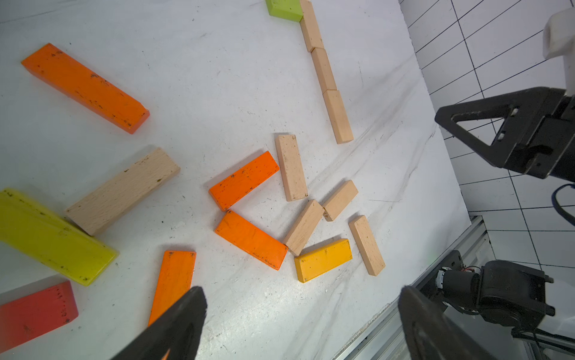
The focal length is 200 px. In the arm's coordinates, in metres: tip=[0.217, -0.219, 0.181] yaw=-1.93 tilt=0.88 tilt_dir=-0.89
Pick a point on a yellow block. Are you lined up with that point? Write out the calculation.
Yellow block: at (324, 259)
Where the gripper would land if it went straight down: (220, 260)
Error right in the picture ≈ 0.136 m
Error up in the picture ≈ -0.004 m
Picture right, in the arm's axes = (cos(yaw), sin(yaw)) = (cos(-1.93), sin(-1.93)) = (-0.352, -0.936)
Picture up, in the arm's axes = (-sin(yaw), cos(yaw)) = (0.936, -0.352)
Move = error right × picture right + error up × picture up = 0.136 × (-0.352, -0.936) + (-0.004) × (0.936, -0.352) = (-0.052, -0.126) m
Goal = tip + move = (0.217, -0.219) + (-0.052, -0.126) = (0.165, -0.345) m
Distance to move = √((-0.052)² + (-0.126)²) = 0.136 m
Lined up (within 0.02 m)? 0.136 ≥ 0.02, so no
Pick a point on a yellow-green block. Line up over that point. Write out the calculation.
Yellow-green block: at (57, 250)
Where the gripper would land if it went straight down: (220, 260)
Error right in the picture ≈ -0.129 m
Error up in the picture ≈ 0.014 m
Picture right, in the arm's axes = (cos(yaw), sin(yaw)) = (cos(-1.93), sin(-1.93)) = (-0.352, -0.936)
Picture up, in the arm's axes = (-sin(yaw), cos(yaw)) = (0.936, -0.352)
Move = error right × picture right + error up × picture up = -0.129 × (-0.352, -0.936) + 0.014 × (0.936, -0.352) = (0.059, 0.116) m
Goal = tip + move = (0.217, -0.219) + (0.059, 0.116) = (0.276, -0.103) m
Distance to move = √(0.059² + 0.116²) = 0.130 m
Lined up before moving (within 0.02 m)? 0.130 ≥ 0.02, so no
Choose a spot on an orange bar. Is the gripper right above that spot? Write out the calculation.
Orange bar: at (244, 180)
Where the gripper would land if it went straight down: (220, 260)
Error right in the picture ≈ 0.018 m
Error up in the picture ≈ 0.087 m
Picture right, in the arm's axes = (cos(yaw), sin(yaw)) = (cos(-1.93), sin(-1.93)) = (-0.352, -0.936)
Picture up, in the arm's axes = (-sin(yaw), cos(yaw)) = (0.936, -0.352)
Move = error right × picture right + error up × picture up = 0.018 × (-0.352, -0.936) + 0.087 × (0.936, -0.352) = (0.075, -0.047) m
Goal = tip + move = (0.217, -0.219) + (0.075, -0.047) = (0.292, -0.266) m
Distance to move = √(0.075² + (-0.047)²) = 0.089 m
Lined up (within 0.02 m)? 0.089 ≥ 0.02, so no
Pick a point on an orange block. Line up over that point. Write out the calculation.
Orange block: at (66, 75)
Where the gripper would land if it went straight down: (220, 260)
Error right in the picture ≈ -0.151 m
Error up in the picture ≈ 0.158 m
Picture right, in the arm's axes = (cos(yaw), sin(yaw)) = (cos(-1.93), sin(-1.93)) = (-0.352, -0.936)
Picture up, in the arm's axes = (-sin(yaw), cos(yaw)) = (0.936, -0.352)
Move = error right × picture right + error up × picture up = -0.151 × (-0.352, -0.936) + 0.158 × (0.936, -0.352) = (0.201, 0.086) m
Goal = tip + move = (0.217, -0.219) + (0.201, 0.086) = (0.418, -0.133) m
Distance to move = √(0.201² + 0.086²) = 0.219 m
Lined up before moving (within 0.02 m)? 0.219 ≥ 0.02, so no
